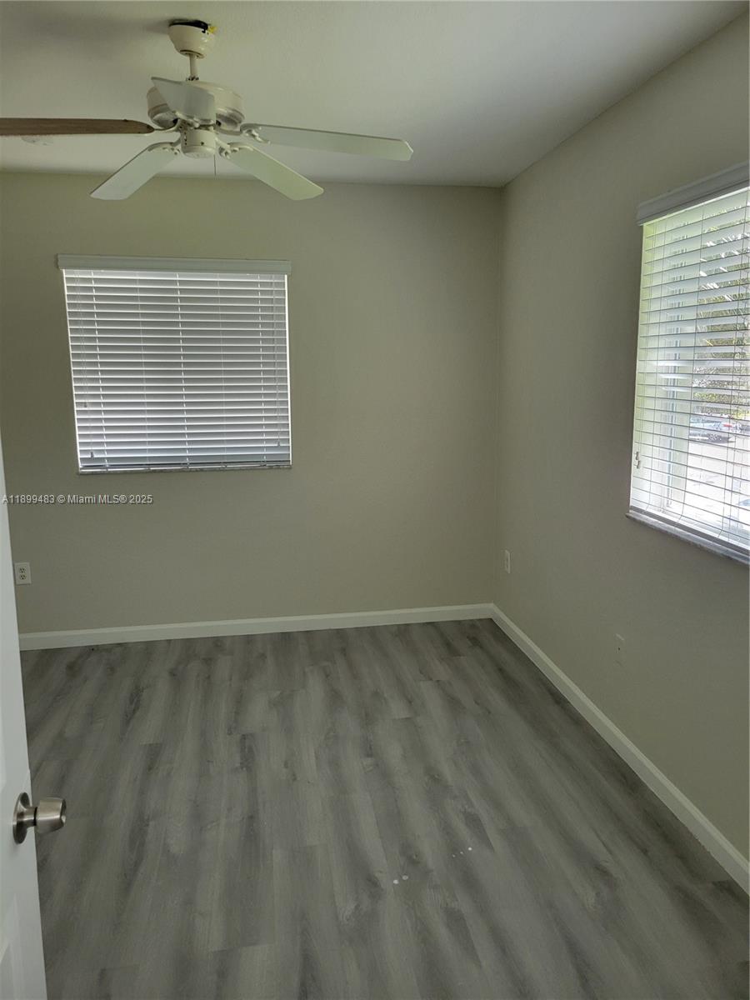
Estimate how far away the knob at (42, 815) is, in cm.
102.0
